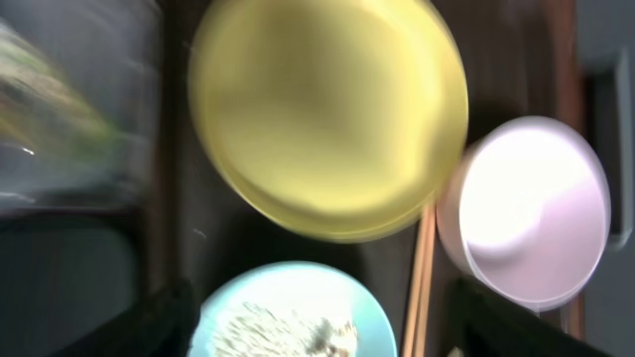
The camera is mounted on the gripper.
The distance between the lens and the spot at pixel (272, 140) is 216 millimeters.
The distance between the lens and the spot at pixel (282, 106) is 219 millimeters.
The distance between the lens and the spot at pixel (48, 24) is 191 millimeters.
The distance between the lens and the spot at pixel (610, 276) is 254 millimeters.
